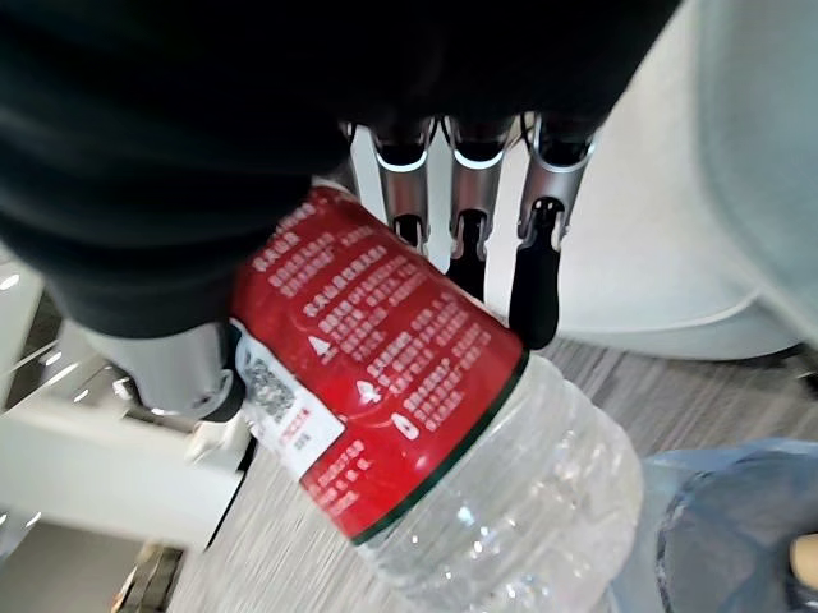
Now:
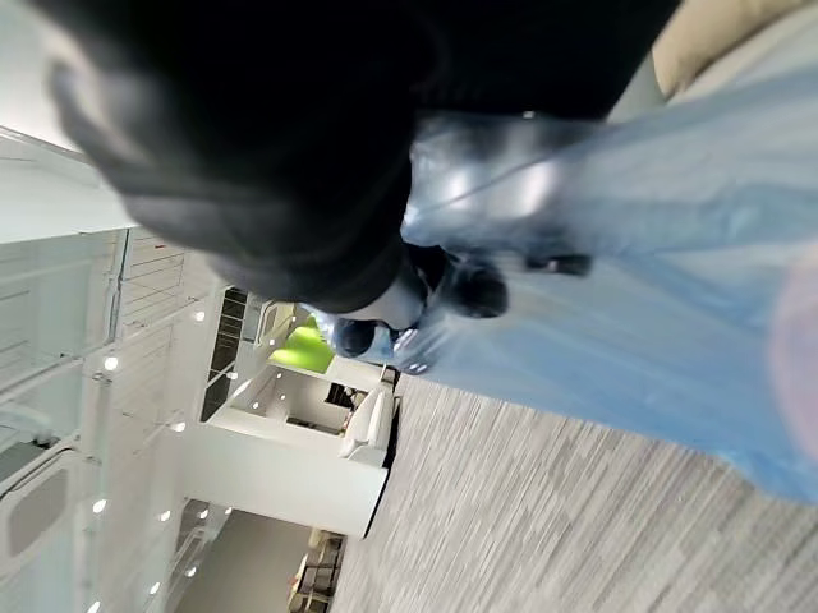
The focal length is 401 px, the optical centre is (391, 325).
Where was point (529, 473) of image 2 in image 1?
hidden
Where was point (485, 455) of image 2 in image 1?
hidden
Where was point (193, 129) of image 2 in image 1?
on the gripper
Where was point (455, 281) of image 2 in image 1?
moved
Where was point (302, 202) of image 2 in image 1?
on the gripper
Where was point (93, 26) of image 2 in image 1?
on the gripper
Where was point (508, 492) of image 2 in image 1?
hidden
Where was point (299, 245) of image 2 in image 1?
on the gripper
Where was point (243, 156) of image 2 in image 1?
on the gripper
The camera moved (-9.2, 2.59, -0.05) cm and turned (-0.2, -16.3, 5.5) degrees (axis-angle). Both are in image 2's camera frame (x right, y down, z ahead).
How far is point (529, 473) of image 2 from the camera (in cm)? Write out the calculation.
Same point in image 1: hidden, so can't triangulate
Depth ≈ 138.0 cm
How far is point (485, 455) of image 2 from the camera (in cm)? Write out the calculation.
Same point in image 1: hidden, so can't triangulate
Depth ≈ 173.3 cm
